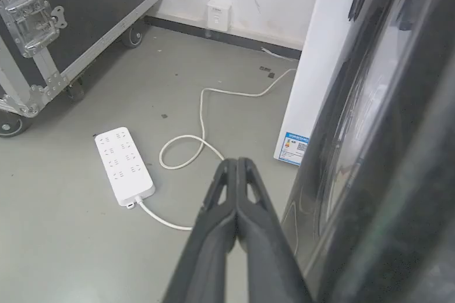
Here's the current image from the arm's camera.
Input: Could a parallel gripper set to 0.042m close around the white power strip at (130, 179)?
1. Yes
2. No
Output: 2
